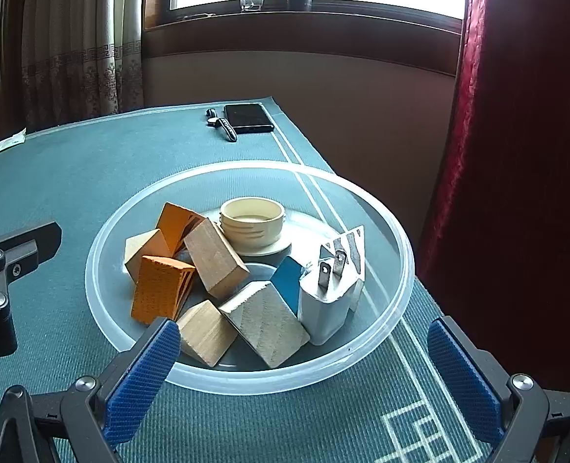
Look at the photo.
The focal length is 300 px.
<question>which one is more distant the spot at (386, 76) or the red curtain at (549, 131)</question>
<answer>the spot at (386, 76)</answer>
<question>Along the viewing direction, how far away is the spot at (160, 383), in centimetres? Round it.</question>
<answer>~9 centimetres</answer>
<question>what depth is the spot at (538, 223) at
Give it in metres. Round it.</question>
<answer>~0.37 metres</answer>
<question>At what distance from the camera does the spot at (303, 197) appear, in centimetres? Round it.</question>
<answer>~30 centimetres</answer>
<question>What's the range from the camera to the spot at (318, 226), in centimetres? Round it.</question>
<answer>~27 centimetres</answer>
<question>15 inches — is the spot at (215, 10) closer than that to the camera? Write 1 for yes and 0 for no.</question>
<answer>0</answer>
